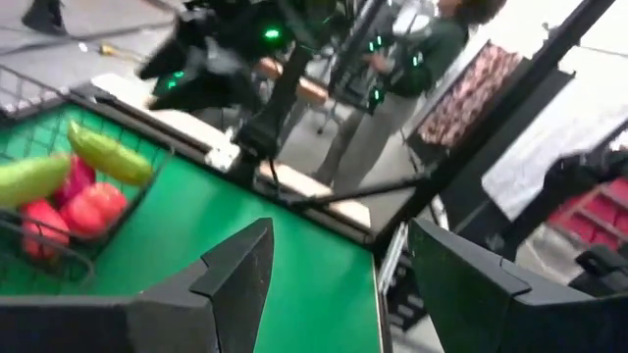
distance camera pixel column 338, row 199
27.6 in.
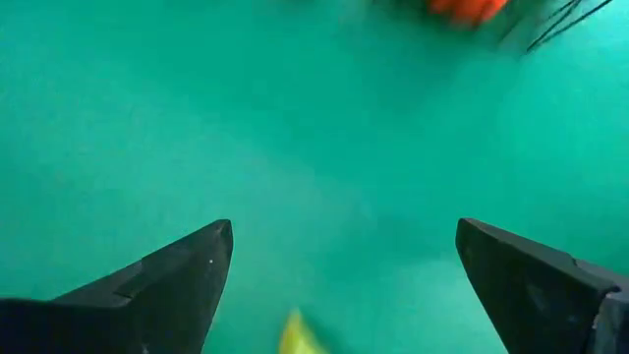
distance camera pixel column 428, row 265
11.1 in.
